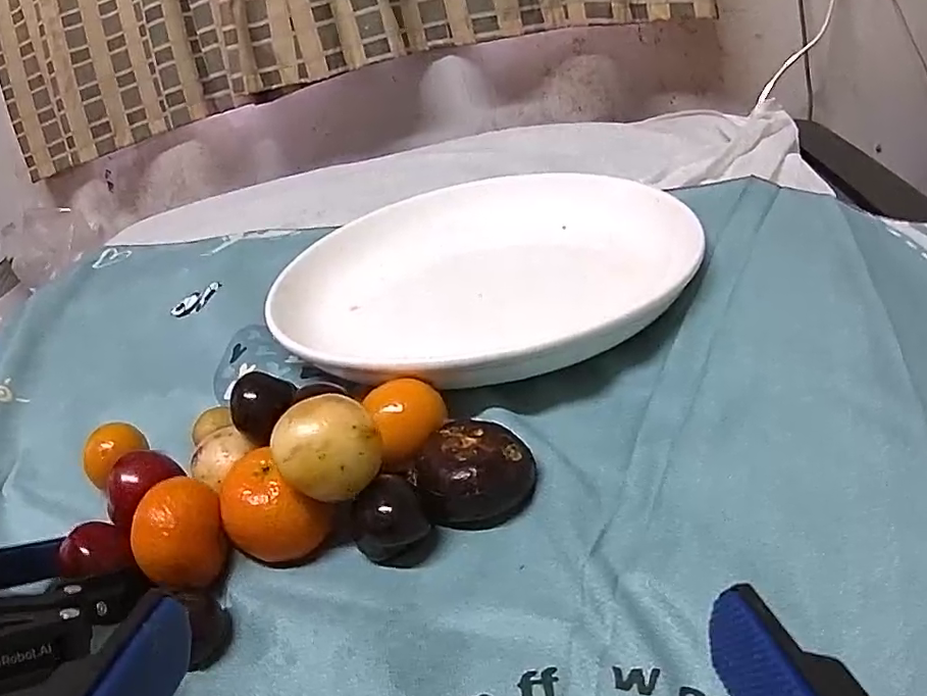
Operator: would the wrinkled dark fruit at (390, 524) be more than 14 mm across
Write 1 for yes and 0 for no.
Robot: 1
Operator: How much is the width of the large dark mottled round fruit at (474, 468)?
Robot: Approximately 44 mm.
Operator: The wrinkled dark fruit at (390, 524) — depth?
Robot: Looks like 216 mm.
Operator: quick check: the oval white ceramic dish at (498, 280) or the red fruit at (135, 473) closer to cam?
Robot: The red fruit is nearer the lens.
